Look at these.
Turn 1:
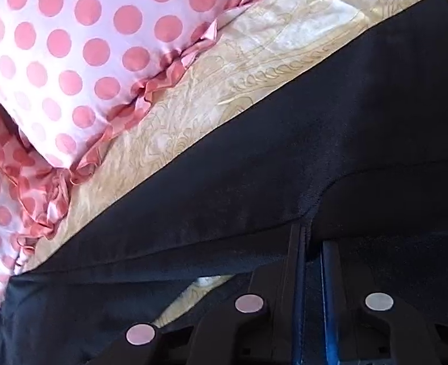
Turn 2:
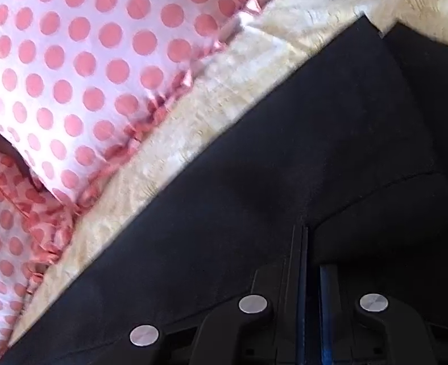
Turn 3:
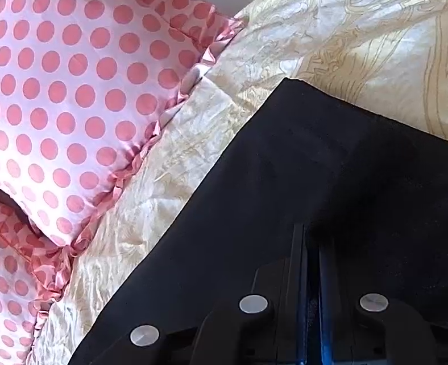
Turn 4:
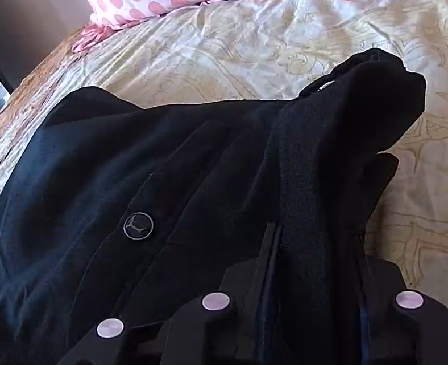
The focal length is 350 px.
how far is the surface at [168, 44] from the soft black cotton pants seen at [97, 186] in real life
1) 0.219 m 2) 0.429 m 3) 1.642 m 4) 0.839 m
1)
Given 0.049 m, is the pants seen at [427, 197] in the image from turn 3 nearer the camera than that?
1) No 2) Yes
1)
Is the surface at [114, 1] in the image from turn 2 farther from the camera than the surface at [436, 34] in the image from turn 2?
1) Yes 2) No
1)
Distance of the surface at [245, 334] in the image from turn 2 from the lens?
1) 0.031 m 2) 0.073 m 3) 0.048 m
2)
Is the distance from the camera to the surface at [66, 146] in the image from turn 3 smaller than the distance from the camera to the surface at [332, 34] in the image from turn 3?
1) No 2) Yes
1)
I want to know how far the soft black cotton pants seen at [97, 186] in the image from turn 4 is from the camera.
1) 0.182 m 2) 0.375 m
1)
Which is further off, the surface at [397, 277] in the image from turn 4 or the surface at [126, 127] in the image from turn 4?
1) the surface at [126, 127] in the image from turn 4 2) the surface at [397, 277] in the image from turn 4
1)
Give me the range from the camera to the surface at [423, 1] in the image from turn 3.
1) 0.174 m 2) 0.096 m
1)
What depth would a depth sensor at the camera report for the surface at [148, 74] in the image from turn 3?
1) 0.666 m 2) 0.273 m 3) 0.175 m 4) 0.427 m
4)
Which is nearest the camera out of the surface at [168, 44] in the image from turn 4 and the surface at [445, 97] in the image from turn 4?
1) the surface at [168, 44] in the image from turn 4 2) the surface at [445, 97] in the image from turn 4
2)
